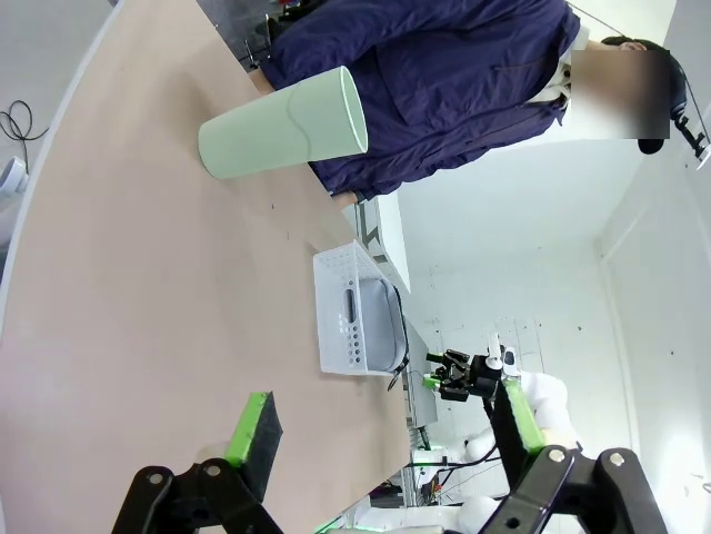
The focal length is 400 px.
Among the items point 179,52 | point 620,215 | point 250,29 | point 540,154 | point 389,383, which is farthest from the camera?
point 620,215

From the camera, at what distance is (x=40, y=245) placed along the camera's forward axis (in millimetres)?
190

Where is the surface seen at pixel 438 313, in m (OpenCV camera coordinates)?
(0.765, 0.369, 3.653)

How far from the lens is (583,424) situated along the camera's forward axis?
2.80 meters

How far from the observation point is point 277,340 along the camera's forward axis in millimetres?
484

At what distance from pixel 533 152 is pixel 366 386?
2.41 m

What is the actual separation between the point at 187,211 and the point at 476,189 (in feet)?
9.54

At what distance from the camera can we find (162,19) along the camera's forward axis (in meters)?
0.32

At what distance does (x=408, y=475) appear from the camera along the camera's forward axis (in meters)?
1.85

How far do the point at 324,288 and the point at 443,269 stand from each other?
3291 mm

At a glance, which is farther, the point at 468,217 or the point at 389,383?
the point at 468,217

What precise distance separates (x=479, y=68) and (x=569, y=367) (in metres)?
3.12

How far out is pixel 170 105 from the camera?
0.33m

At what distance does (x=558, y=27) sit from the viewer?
1.909 ft

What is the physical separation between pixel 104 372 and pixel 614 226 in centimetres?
374.3

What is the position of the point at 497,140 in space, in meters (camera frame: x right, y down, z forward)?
(0.308, -0.288, 0.808)

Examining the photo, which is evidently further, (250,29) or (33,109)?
(250,29)

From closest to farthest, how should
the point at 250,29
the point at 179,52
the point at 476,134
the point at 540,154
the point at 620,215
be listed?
1. the point at 179,52
2. the point at 476,134
3. the point at 250,29
4. the point at 540,154
5. the point at 620,215

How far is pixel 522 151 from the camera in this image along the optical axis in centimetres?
258.7

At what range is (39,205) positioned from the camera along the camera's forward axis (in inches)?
7.50

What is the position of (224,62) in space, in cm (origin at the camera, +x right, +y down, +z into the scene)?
(-16.6, -26.7, 44.5)

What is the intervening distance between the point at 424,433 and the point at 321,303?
6.382 ft
